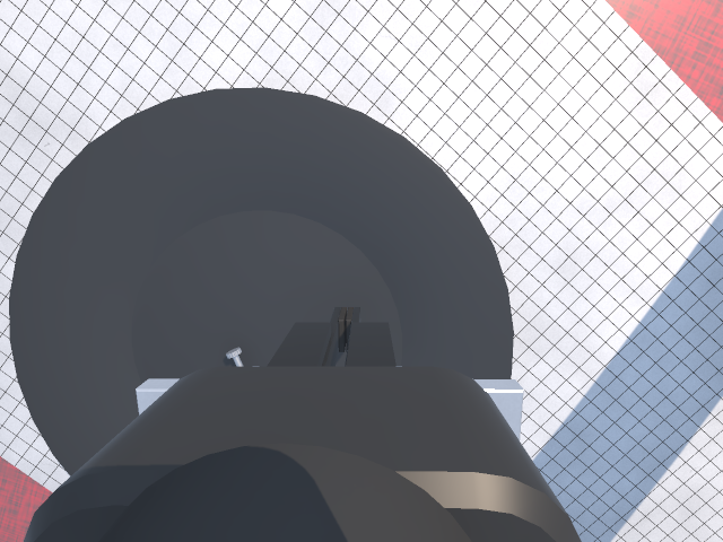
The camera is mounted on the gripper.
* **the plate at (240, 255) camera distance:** 170 millimeters
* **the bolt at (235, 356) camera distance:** 172 millimeters
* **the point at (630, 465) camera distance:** 190 millimeters
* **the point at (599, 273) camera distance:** 173 millimeters
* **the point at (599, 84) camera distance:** 159 millimeters
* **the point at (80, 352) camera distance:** 173 millimeters
